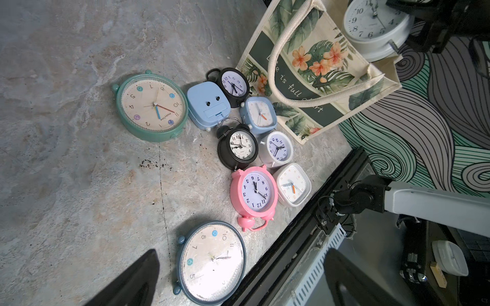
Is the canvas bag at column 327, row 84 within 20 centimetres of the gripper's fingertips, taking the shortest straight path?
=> no
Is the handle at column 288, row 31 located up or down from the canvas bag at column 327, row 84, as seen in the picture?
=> up
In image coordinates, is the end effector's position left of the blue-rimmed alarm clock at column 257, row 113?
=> yes
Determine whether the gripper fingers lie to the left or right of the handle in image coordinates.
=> left
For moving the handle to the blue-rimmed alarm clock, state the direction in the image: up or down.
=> down
